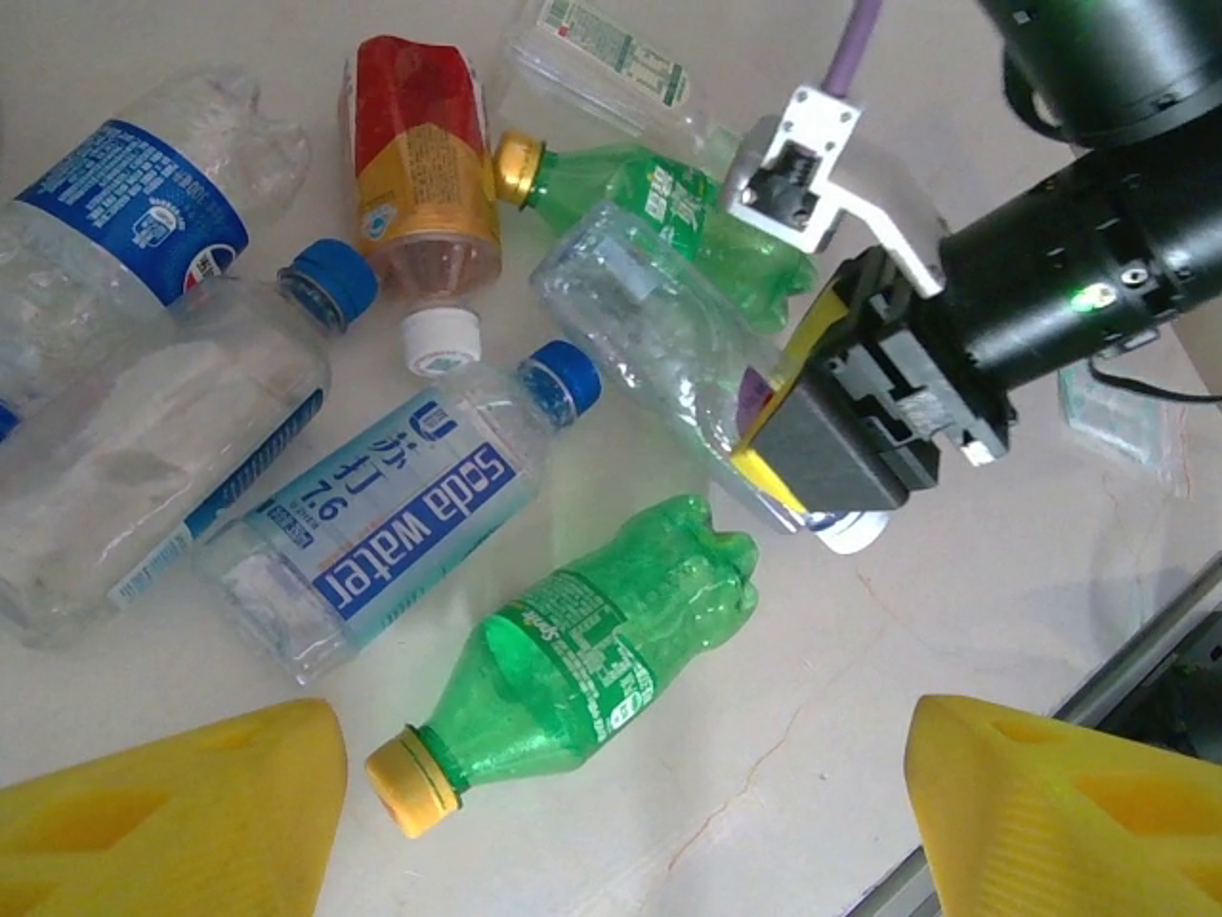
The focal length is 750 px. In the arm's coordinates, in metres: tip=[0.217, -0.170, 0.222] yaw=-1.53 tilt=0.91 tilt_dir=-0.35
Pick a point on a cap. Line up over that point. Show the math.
Cap: at (409, 782)
Going straight down, the gripper lands at: (390, 748)
Error right in the image ≈ 0.006 m
Error up in the image ≈ -0.010 m
Image right, in the arm's axes = (cos(yaw), sin(yaw)) = (cos(-1.53), sin(-1.53)) = (0.041, -0.999)
Image up, in the arm's axes = (-sin(yaw), cos(yaw)) = (0.999, 0.041)
Move = error right * image right + error up * image up = 0.006 * (0.041, -0.999) + (-0.010) * (0.999, 0.041) = (-0.010, -0.006) m
Target = tip + move = (0.217, -0.170) + (-0.010, -0.006) = (0.207, -0.176) m
Length of the move = sqrt((-0.010)^2 + (-0.006)^2) = 0.012 m
Lined up already (within 0.02 m)? 0.012 < 0.02, so yes
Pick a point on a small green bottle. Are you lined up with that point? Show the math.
Small green bottle: at (575, 658)
Going straight down, the gripper lands at: (390, 748)
Error right in the image ≈ 0.054 m
Error up in the image ≈ 0.028 m
Image right, in the arm's axes = (cos(yaw), sin(yaw)) = (cos(-1.53), sin(-1.53)) = (0.041, -0.999)
Image up, in the arm's axes = (-sin(yaw), cos(yaw)) = (0.999, 0.041)
Move = error right * image right + error up * image up = 0.054 * (0.041, -0.999) + 0.028 * (0.999, 0.041) = (0.030, -0.053) m
Target = tip + move = (0.217, -0.170) + (0.030, -0.053) = (0.247, -0.223) m
Length of the move = sqrt(0.030^2 + (-0.053)^2) = 0.061 m
Lined up (within 0.02 m)? 0.061 >= 0.02, so no
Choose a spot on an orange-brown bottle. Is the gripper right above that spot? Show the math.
Orange-brown bottle: at (417, 128)
Going straight down, the gripper lands at: (390, 748)
Error right in the image ≈ -0.016 m (measured parallel to the ground, though from here the point appears right of the landing spot)
Error up in the image ≈ 0.224 m
Image right, in the arm's axes = (cos(yaw), sin(yaw)) = (cos(-1.53), sin(-1.53)) = (0.041, -0.999)
Image up, in the arm's axes = (-sin(yaw), cos(yaw)) = (0.999, 0.041)
Move = error right * image right + error up * image up = -0.016 * (0.041, -0.999) + 0.224 * (0.999, 0.041) = (0.223, 0.025) m
Target = tip + move = (0.217, -0.170) + (0.223, 0.025) = (0.440, -0.145) m
Length of the move = sqrt(0.223^2 + 0.025^2) = 0.224 m
Lined up (within 0.02 m)? 0.224 >= 0.02, so no
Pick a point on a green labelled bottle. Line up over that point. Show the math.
Green labelled bottle: at (745, 262)
Going straight down, the gripper lands at: (390, 748)
Error right in the image ≈ 0.140 m
Error up in the image ≈ 0.212 m
Image right, in the arm's axes = (cos(yaw), sin(yaw)) = (cos(-1.53), sin(-1.53)) = (0.041, -0.999)
Image up, in the arm's axes = (-sin(yaw), cos(yaw)) = (0.999, 0.041)
Move = error right * image right + error up * image up = 0.140 * (0.041, -0.999) + 0.212 * (0.999, 0.041) = (0.218, -0.131) m
Target = tip + move = (0.217, -0.170) + (0.218, -0.131) = (0.435, -0.301) m
Length of the move = sqrt(0.218^2 + (-0.131)^2) = 0.254 m
Lined up already (within 0.02 m)? 0.254 >= 0.02, so no
